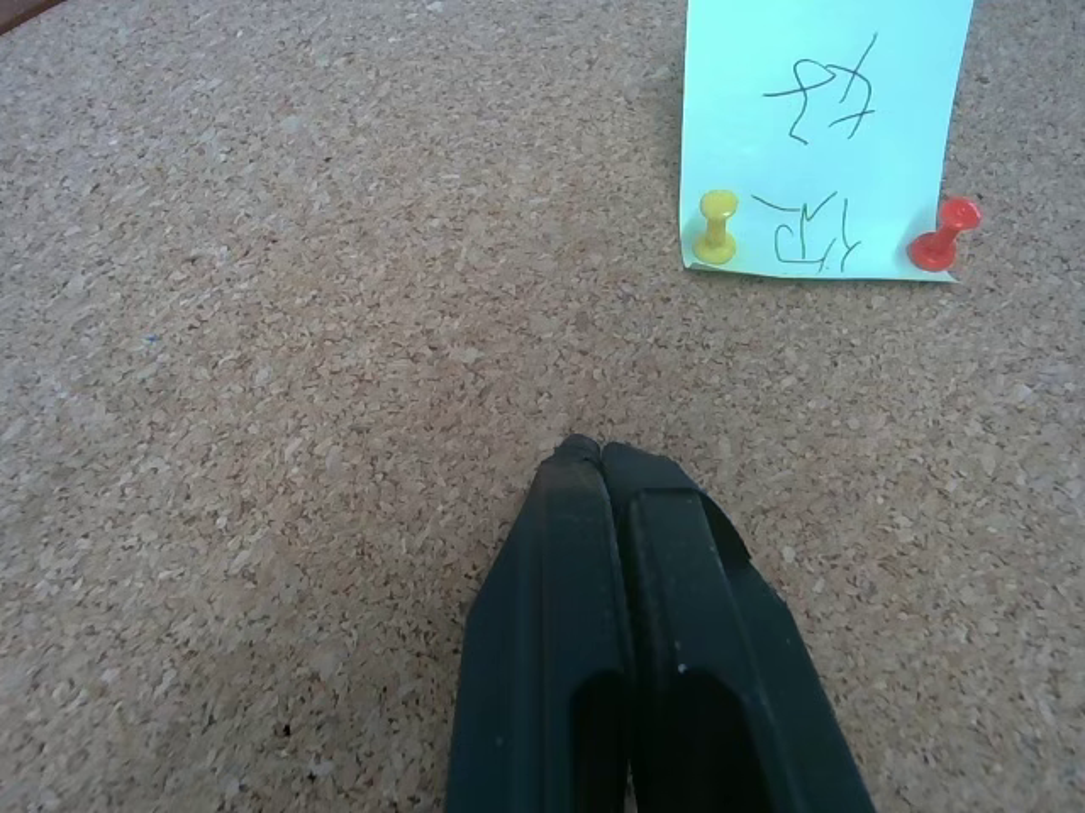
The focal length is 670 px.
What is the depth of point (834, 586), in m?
0.097
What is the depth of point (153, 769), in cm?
8.5
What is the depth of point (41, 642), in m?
0.092
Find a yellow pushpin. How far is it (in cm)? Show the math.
Pixel: (714, 246)
Edges: (715, 190), (715, 263)
Size in pixels = 263 - 190 = 73 px
True size ~ 1.4 cm
Distance = focal length * true size / size in pixels = 670 * 1.4 / 73 = 12.8 cm
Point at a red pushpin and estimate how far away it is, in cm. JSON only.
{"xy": [933, 249], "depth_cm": 12.5}
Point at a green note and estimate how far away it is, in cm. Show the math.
Pixel: (819, 100)
Edges: (684, 131), (945, 141)
Size in pixels = sqrt((945 - 684)**2 + (141 - 131)**2) = 261 px
True size ~ 5.2 cm
Distance = focal length * true size / size in pixels = 670 * 5.2 / 261 = 13.3 cm
